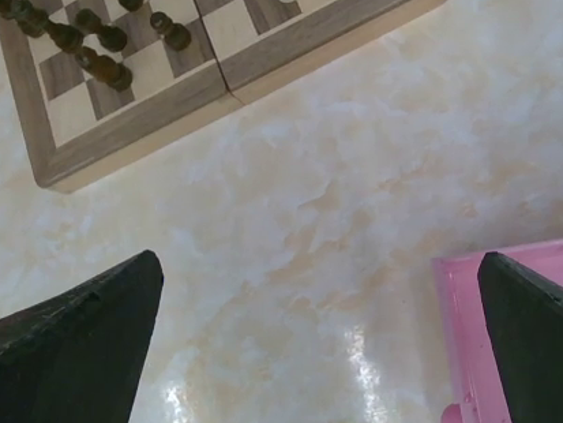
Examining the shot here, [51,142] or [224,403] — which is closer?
[224,403]

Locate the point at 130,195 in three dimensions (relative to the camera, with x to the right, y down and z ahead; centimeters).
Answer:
(-9.9, -1.1, 36.3)

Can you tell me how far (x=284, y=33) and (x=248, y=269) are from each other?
0.14 meters

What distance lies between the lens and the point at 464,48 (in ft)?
0.99

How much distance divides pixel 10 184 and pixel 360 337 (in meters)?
0.27

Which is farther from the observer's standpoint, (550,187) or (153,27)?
(153,27)

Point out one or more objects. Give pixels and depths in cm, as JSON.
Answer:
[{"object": "board", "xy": [307, 30], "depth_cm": 31.1}]

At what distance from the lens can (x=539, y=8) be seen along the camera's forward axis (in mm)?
292

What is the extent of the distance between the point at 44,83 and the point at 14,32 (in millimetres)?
52

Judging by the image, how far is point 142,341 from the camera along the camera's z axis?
13.8cm

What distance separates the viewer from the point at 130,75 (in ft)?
1.13

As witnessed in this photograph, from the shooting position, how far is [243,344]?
32.1 cm

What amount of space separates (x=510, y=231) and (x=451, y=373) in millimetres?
82

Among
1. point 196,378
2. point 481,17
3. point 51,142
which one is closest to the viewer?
point 481,17

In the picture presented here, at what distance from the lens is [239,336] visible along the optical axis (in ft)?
1.06

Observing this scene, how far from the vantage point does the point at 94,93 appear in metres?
0.35

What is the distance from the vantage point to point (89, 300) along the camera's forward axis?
0.360ft

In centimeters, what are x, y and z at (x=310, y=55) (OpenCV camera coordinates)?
(1.7, -9.3, 31.4)
